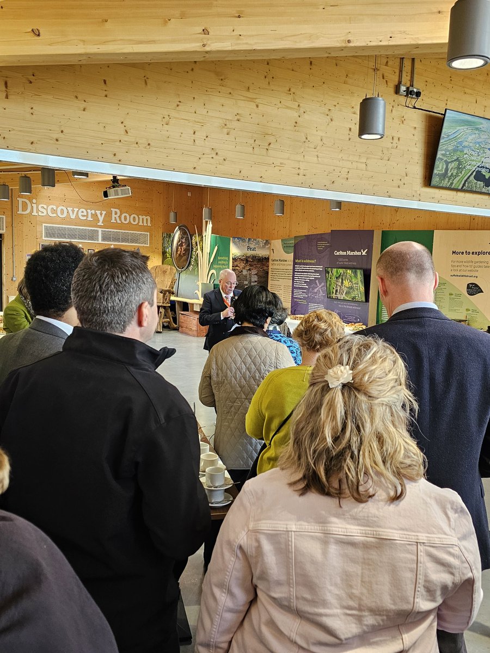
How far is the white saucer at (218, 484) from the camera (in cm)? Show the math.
Edges: (201, 482), (233, 482)
Actual size ~ 13.6 cm
Size in the image = 233 - 201 = 32 px
Focal length ~ 500 px
Depth = focal length * actual size / size in the image = 500 * 13.6 / 32 = 212.5 cm
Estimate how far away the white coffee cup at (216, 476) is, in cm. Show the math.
Edges: (215, 466), (215, 487)
Actual size ~ 9.0 cm
Size in the image = 487 - 466 = 21 px
Depth = focal length * actual size / size in the image = 500 * 9.0 / 21 = 214.3 cm
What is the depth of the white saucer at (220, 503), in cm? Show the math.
Edges: (210, 507), (231, 495)
Actual size ~ 10.2 cm
Size in the image = sqrt((231 - 210)**2 + (507 - 495)**2) = 24 px
Depth = focal length * actual size / size in the image = 500 * 10.2 / 24 = 212.5 cm
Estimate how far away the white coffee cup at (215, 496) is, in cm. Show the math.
Edges: (206, 493), (225, 493)
Actual size ~ 7.9 cm
Size in the image = 225 - 206 = 19 px
Depth = focal length * actual size / size in the image = 500 * 7.9 / 19 = 207.9 cm
